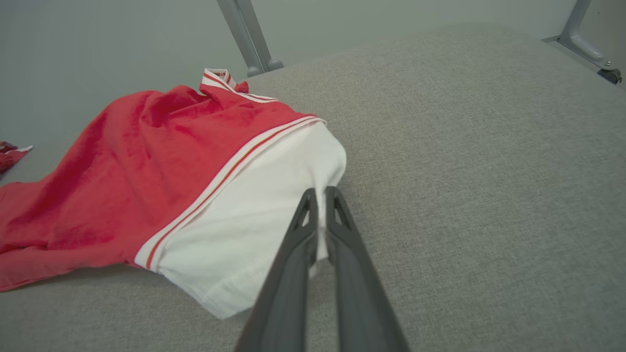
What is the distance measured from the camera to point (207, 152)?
0.201 m

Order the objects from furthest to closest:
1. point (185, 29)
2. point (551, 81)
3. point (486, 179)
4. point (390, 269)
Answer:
point (185, 29) → point (551, 81) → point (486, 179) → point (390, 269)

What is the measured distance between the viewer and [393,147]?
8.73 inches

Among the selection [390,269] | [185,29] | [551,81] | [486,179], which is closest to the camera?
[390,269]

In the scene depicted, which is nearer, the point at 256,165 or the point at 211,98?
the point at 256,165

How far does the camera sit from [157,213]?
0.183 meters

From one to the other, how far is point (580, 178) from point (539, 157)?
30 millimetres

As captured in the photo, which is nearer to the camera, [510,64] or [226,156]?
[226,156]

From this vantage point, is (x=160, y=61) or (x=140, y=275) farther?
(x=160, y=61)

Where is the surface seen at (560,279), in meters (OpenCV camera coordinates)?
(0.153, 0.065, 0.141)

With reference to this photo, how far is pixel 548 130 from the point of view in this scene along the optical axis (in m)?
0.204

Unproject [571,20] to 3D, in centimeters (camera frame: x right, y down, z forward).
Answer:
(82.6, -49.2, 70.6)

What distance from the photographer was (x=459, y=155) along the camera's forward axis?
0.204m

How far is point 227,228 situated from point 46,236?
0.658 feet

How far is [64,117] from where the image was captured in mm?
650

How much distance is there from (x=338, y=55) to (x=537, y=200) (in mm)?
308

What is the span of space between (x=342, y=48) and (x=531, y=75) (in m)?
0.448

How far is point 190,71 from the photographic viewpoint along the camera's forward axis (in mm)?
611

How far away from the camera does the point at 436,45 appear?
322 millimetres

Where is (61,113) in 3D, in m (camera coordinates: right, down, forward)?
(-0.701, -0.172, 0.641)

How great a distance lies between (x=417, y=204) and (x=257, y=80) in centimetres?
29.1

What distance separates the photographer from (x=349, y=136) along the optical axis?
0.786 feet

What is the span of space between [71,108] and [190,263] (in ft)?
2.661
